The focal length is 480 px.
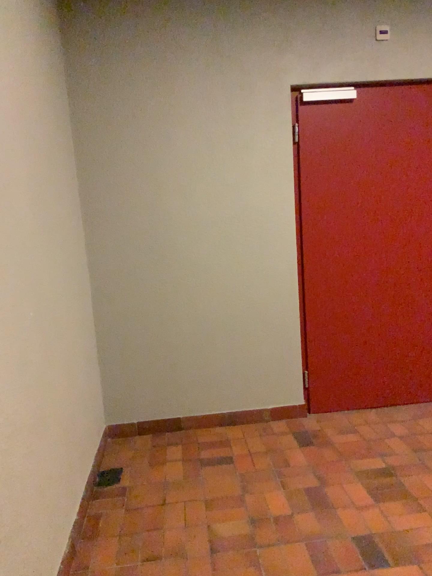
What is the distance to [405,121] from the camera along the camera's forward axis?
3105mm

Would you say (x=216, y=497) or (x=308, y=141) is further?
(x=308, y=141)

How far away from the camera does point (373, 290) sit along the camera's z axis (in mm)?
3258

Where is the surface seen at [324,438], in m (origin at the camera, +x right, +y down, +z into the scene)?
(0.68, 0.97, 2.96)

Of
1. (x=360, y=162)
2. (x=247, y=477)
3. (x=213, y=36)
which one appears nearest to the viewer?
(x=247, y=477)

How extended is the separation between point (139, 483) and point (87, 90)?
2.29 metres

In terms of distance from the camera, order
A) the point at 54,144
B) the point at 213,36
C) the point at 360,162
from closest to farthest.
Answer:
the point at 54,144 < the point at 213,36 < the point at 360,162

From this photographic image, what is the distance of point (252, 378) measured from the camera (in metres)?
3.23

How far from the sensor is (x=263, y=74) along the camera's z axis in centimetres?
296

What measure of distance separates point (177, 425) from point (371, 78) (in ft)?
8.46

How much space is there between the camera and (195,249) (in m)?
3.08

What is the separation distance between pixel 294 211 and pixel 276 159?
1.15 ft

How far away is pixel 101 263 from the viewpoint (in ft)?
9.96

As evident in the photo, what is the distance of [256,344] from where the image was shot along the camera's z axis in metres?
3.20

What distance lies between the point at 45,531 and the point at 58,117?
6.47 feet

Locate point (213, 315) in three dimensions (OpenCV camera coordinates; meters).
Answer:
(-0.01, 0.22, 3.15)

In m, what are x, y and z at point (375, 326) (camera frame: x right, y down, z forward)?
(1.11, 0.31, 3.30)

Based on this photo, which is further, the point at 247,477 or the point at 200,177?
the point at 200,177

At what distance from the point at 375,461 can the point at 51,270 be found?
2.00 metres

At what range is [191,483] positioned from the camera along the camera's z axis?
2.56m

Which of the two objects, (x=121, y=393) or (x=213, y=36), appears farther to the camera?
(x=121, y=393)

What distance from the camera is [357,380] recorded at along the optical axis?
3.34 meters

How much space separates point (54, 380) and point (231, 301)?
140 centimetres
